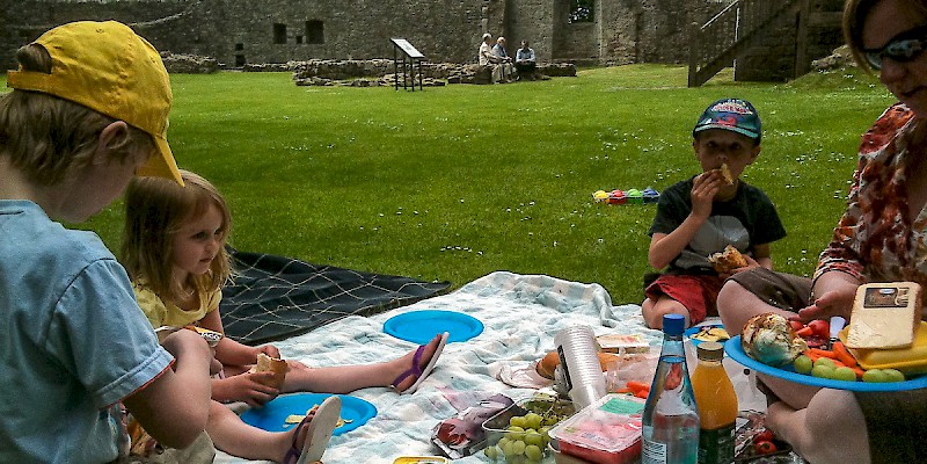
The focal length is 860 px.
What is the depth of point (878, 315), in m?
2.168
